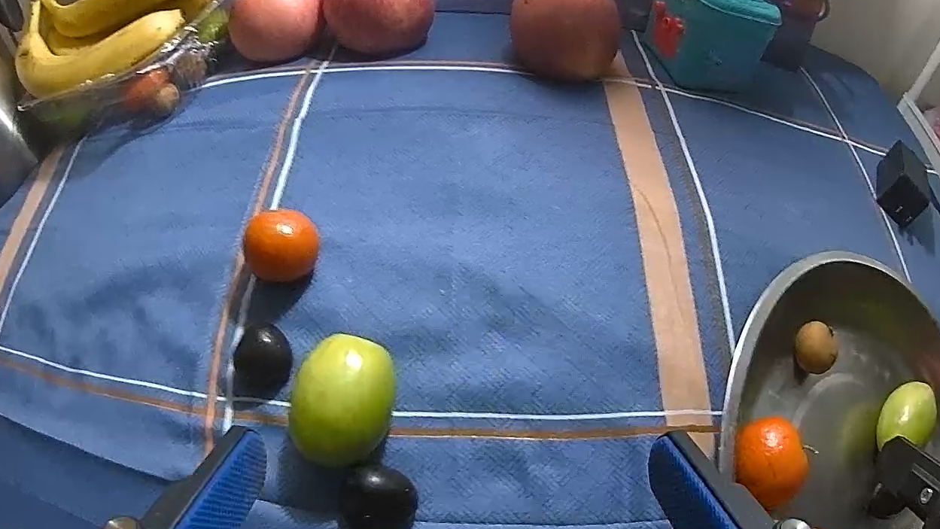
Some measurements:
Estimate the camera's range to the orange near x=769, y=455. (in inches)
5.6 inches.
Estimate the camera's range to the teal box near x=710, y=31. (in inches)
9.5 inches.
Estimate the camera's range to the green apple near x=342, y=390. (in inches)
6.2 inches.
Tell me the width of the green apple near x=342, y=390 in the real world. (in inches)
1.5 inches.
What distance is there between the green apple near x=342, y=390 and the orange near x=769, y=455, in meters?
0.167 meters.
